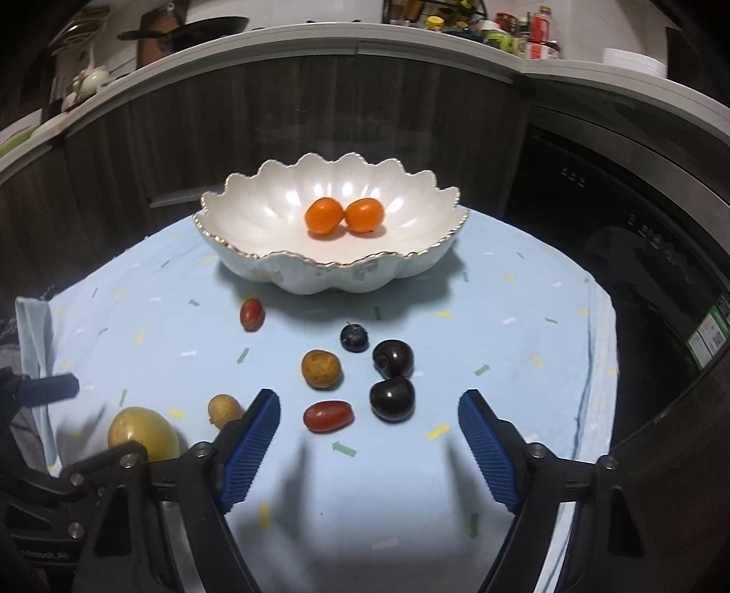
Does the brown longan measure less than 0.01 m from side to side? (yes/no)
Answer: No
